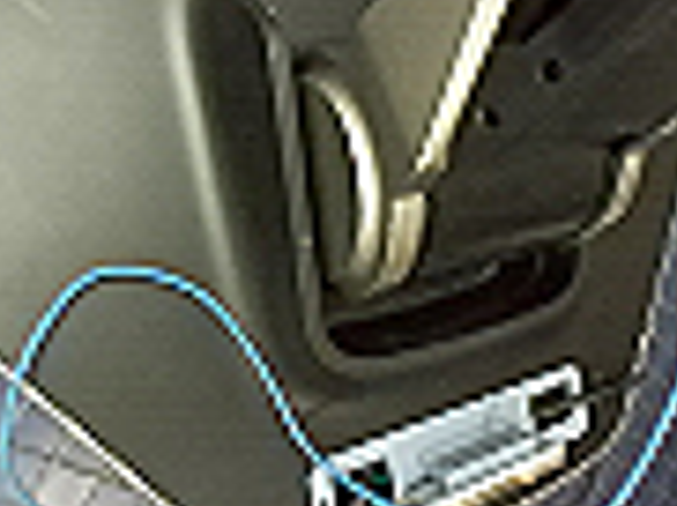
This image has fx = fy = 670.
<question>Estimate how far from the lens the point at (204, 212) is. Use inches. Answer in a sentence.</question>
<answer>In camera coordinates, the point at (204, 212) has a depth of 13.7 in.</answer>
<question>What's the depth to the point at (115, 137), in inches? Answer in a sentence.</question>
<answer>The camera is separated from the point at (115, 137) by 13.1 in.</answer>
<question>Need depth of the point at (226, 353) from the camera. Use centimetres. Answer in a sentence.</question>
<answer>Along the camera's viewing axis, the point at (226, 353) is 35.3 cm out.</answer>
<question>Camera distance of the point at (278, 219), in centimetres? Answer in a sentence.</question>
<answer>In camera coordinates, the point at (278, 219) has a depth of 33.9 cm.</answer>
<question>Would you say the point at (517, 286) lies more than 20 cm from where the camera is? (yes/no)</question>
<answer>Yes.</answer>
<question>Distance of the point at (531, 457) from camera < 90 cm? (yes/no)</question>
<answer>Yes.</answer>
